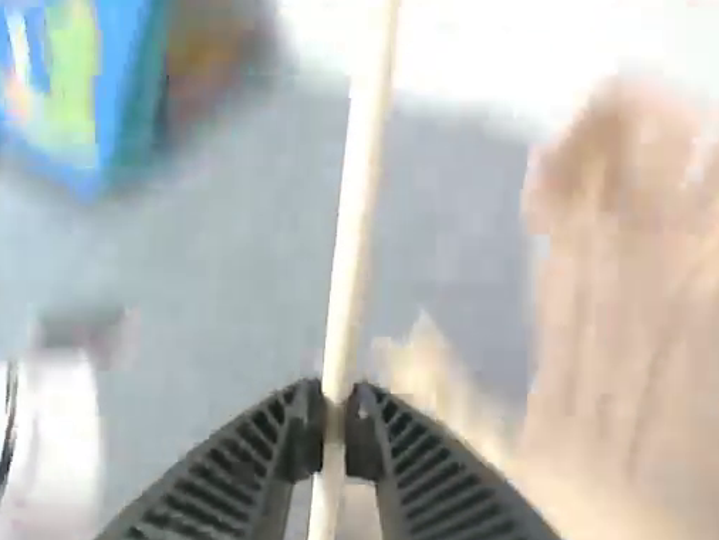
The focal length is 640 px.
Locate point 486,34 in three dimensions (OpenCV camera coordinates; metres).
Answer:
(0.088, -0.163, 0.445)

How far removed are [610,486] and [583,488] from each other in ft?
0.050

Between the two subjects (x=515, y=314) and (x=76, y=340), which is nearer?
(x=515, y=314)

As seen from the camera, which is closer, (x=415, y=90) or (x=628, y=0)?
(x=628, y=0)

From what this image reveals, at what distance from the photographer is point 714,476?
0.783 feet

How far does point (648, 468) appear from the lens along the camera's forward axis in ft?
0.876

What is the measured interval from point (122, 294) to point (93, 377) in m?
0.070

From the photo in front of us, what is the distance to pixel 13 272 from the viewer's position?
1.682 ft

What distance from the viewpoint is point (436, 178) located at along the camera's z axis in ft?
1.607

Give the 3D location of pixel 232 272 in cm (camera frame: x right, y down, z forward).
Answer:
(-9.2, 0.2, 46.6)

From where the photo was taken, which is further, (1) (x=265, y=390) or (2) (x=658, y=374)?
(1) (x=265, y=390)

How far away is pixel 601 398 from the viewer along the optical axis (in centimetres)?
25.5

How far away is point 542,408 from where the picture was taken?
29.8 centimetres

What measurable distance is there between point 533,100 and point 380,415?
15.41 inches

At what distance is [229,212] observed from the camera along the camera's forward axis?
0.509 meters

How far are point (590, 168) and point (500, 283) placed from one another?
182 mm

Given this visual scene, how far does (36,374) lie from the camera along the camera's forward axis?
0.436 m

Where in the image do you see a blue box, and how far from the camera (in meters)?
[71,54], 0.537 meters

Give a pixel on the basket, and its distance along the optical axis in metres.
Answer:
(667, 367), 0.213 metres
